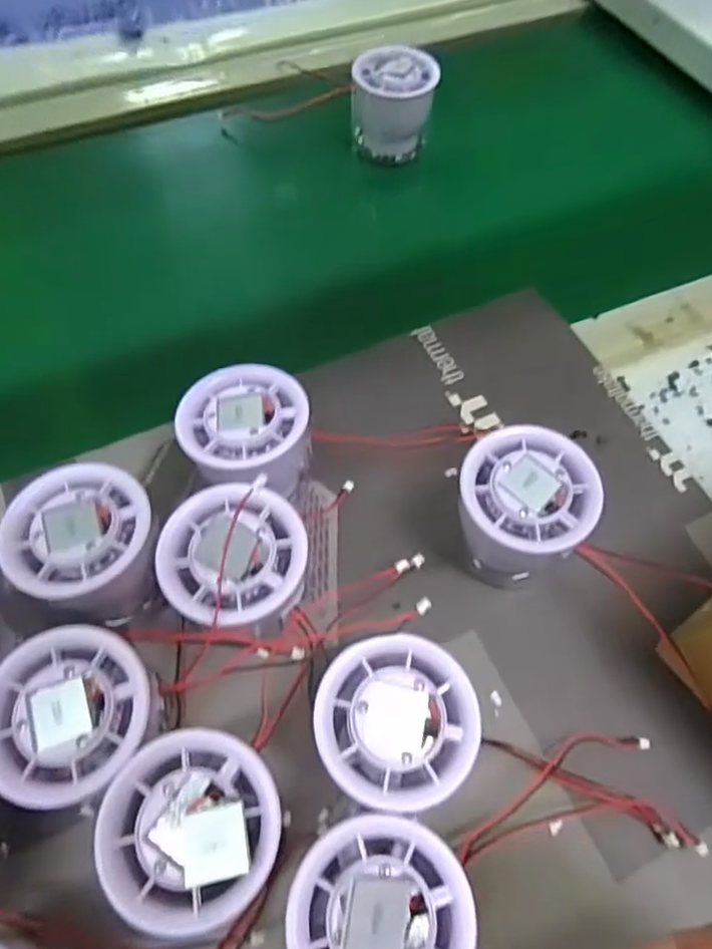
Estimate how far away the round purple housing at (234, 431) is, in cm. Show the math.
Edge pixels: (174, 432), (310, 432)
True span: about 6.5 cm
Apparent span = 310 - 174 = 136 px
Focal length: about 650 px
Distance = focal length * true span / apparent span = 650 * 6.5 / 136 = 31.1 cm
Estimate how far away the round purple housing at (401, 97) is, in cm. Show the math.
Edge pixels: (395, 45), (395, 164)
True span: about 8.5 cm
Apparent span = 164 - 45 = 119 px
Distance = focal length * true span / apparent span = 650 * 8.5 / 119 = 46.4 cm
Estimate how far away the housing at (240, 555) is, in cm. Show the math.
Edge pixels: (155, 555), (308, 555)
True span: about 6.5 cm
Apparent span = 308 - 155 = 153 px
Distance = focal length * true span / apparent span = 650 * 6.5 / 153 = 27.6 cm
